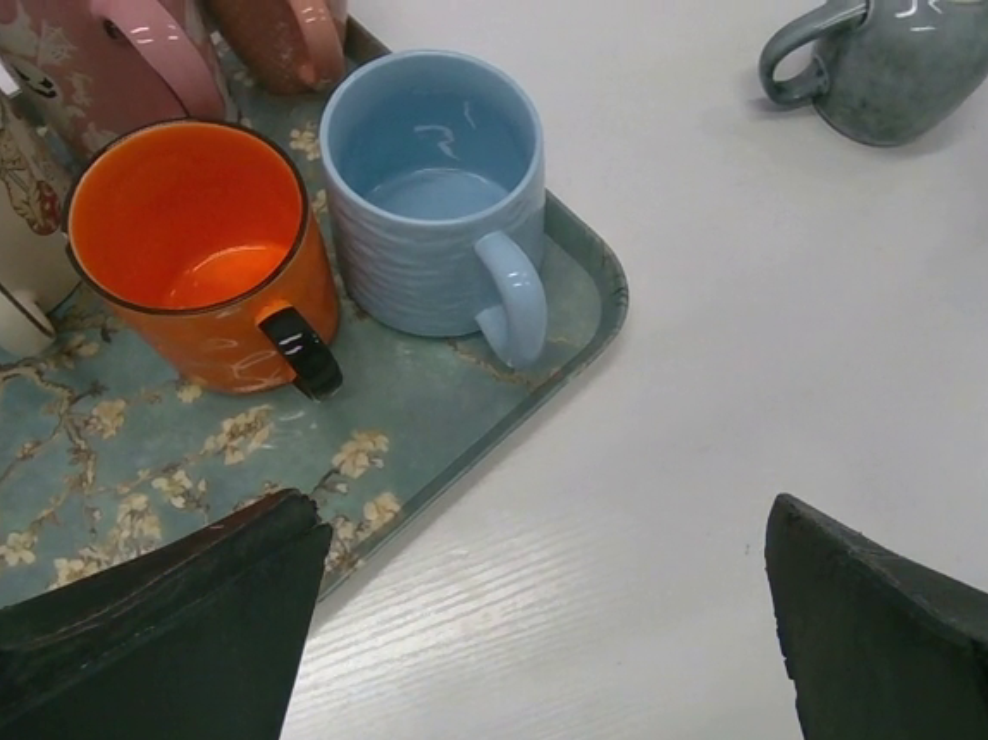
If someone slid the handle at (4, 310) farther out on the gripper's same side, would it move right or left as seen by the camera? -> left
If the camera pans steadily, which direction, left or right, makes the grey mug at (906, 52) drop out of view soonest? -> left
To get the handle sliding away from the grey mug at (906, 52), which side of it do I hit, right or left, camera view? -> right
